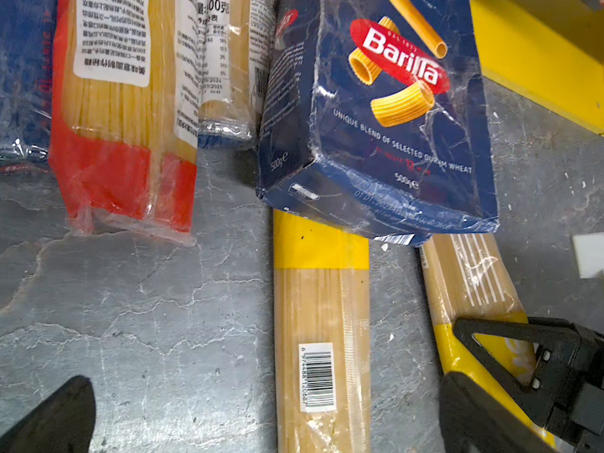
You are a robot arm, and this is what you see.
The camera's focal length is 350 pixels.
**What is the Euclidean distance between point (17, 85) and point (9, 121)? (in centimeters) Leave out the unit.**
1.7

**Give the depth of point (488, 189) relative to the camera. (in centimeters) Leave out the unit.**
24.5

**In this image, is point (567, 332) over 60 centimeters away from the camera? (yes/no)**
No

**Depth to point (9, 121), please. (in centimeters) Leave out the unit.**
15.4

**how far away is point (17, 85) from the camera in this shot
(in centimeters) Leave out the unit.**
15.5

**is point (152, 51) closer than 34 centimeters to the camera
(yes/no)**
Yes

